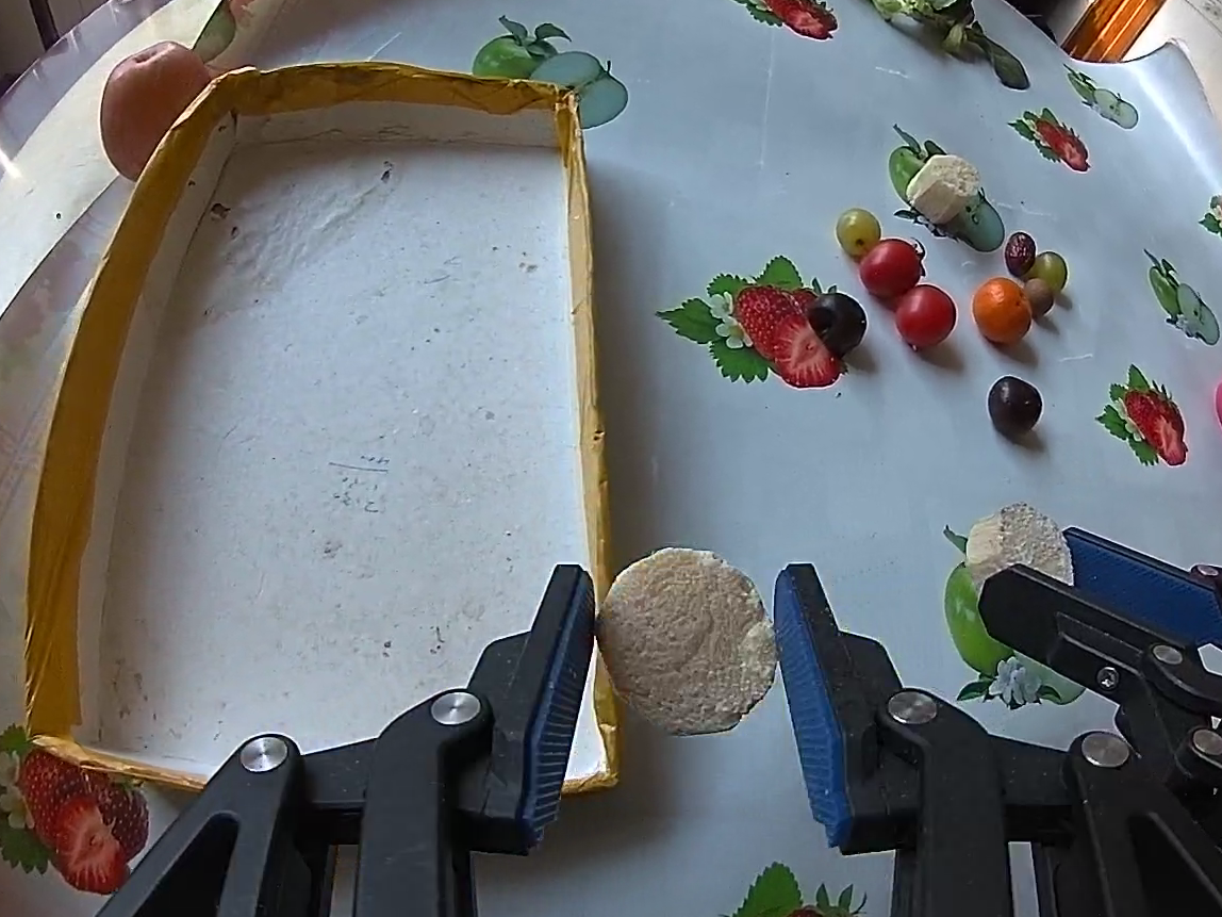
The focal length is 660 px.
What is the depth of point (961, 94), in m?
0.432
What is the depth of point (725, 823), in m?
0.184
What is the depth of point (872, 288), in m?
0.315
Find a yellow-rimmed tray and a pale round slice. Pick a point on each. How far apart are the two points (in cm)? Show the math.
Yellow-rimmed tray: at (585, 313), depth ~ 22.3 cm
Pale round slice: at (688, 639), depth ~ 11.8 cm
Gap across the image ~ 8.4 cm
Depth gap = 22.3 - 11.8 = 10.5 cm
Total distance = sqrt(gap across the image**2 + depth gap**2) = sqrt(8.4**2 + 10.5**2) = 13.4 cm
